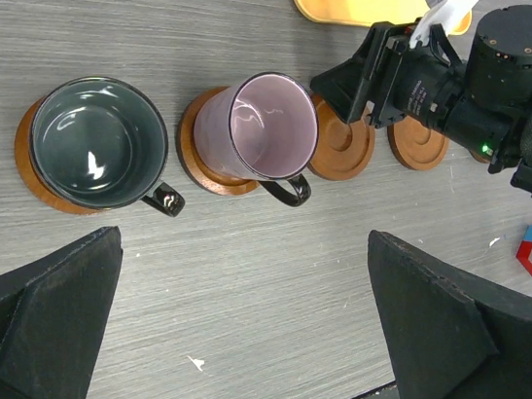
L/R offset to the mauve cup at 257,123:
right: 1.0 cm
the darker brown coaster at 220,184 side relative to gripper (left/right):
left
